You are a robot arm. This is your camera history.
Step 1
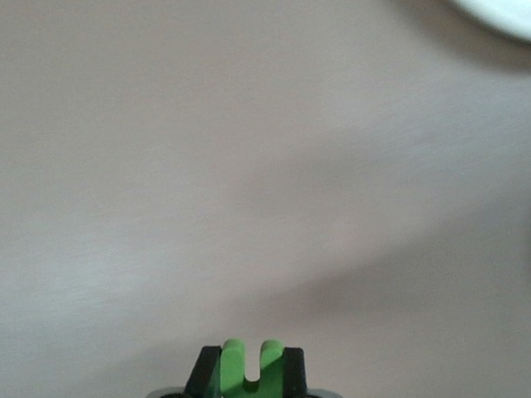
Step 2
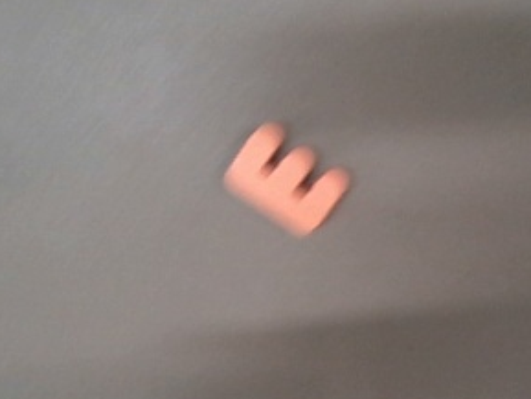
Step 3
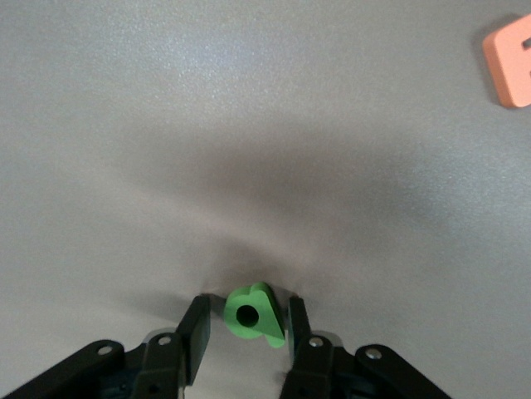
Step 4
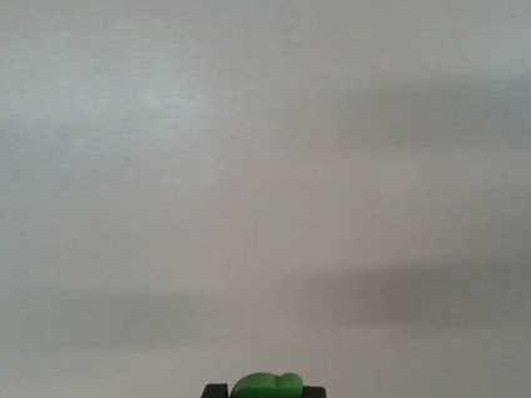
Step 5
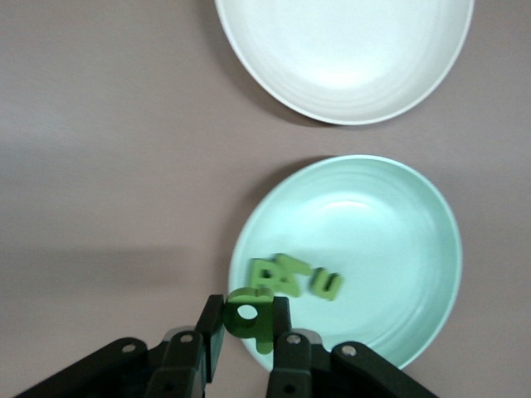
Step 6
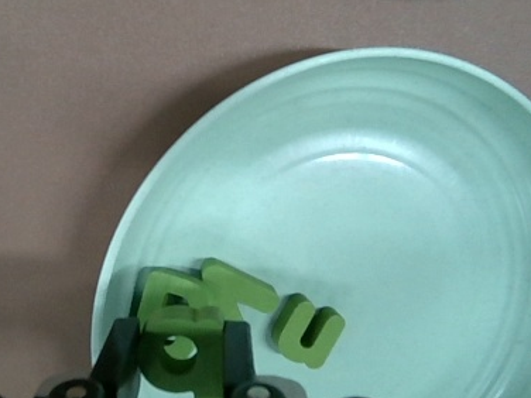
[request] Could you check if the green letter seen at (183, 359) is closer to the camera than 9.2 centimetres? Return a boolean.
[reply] False
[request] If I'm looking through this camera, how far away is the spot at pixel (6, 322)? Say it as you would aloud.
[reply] Nineteen centimetres.
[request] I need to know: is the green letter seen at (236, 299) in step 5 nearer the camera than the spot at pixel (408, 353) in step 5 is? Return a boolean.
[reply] True
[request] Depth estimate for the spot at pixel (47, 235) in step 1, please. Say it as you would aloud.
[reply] Twenty-three centimetres.
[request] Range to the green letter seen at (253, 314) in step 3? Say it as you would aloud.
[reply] Sixteen centimetres.
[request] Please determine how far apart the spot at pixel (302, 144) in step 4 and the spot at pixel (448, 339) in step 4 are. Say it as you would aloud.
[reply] Thirteen centimetres.
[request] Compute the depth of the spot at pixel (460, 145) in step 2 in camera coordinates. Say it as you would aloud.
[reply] Twenty-two centimetres.
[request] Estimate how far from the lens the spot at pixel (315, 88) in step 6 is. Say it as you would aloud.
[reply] Nineteen centimetres.
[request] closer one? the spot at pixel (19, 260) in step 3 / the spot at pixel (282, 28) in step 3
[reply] The spot at pixel (282, 28) in step 3.
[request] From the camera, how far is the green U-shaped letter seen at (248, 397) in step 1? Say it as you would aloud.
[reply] Fourteen centimetres.
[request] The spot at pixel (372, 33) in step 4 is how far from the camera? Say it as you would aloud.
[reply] Twenty-three centimetres.
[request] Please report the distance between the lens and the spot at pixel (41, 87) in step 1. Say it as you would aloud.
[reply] Twenty-three centimetres.
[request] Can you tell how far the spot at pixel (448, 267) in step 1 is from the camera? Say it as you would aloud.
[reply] Twenty-three centimetres.
